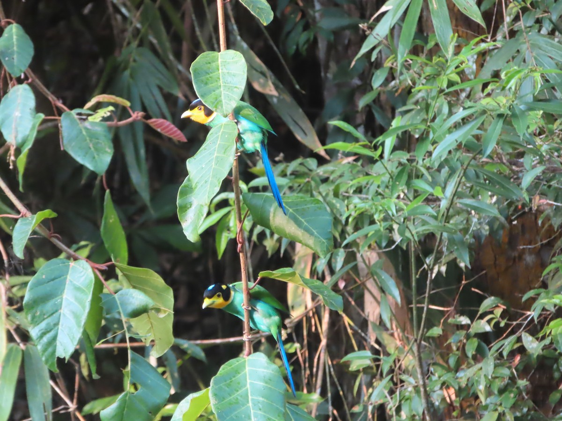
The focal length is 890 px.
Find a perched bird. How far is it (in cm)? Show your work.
Pixel: (245, 135)
Endpoints: (197, 98), (286, 210)
Apparent size = √((286 − 197)² + (210 − 98)²) = 143 px
Physical size ≈ 23.1 cm
Depth = focal length × physical size / apparent size = 890 × 23.1 / 143 = 143.8 cm
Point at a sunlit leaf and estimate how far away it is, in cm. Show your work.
Pixel: (296, 220)
Endpoints: (242, 197), (332, 236)
Apparent size = √((332 − 242)² + (236 − 197)²) = 98 px
Physical size ≈ 14.8 cm
Depth = focal length × physical size / apparent size = 890 × 14.8 / 98 = 134.4 cm
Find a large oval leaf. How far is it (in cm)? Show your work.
Pixel: (205, 177)
Endpoints: (183, 231), (229, 121)
Apparent size = √((229 − 183)² + (231 − 121)²) = 119 px
Physical size ≈ 15.9 cm
Depth = focal length × physical size / apparent size = 890 × 15.9 / 119 = 118.9 cm
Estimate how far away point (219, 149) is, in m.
1.178
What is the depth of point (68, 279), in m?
1.422
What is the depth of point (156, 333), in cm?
156.4
